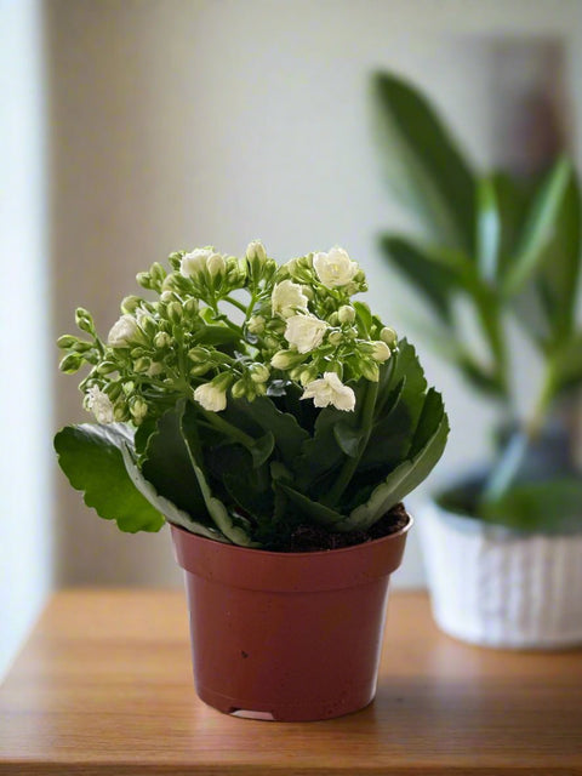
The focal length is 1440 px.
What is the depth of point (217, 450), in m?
0.720
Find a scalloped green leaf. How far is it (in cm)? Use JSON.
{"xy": [204, 485], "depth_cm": 69.7}
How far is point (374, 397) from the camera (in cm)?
70.3
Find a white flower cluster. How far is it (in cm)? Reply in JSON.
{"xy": [224, 344], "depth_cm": 72.5}
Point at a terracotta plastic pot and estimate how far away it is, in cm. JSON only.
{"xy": [287, 625], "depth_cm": 72.8}
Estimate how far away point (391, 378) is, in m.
0.727
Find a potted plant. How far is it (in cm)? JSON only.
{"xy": [262, 463], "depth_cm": 70.5}
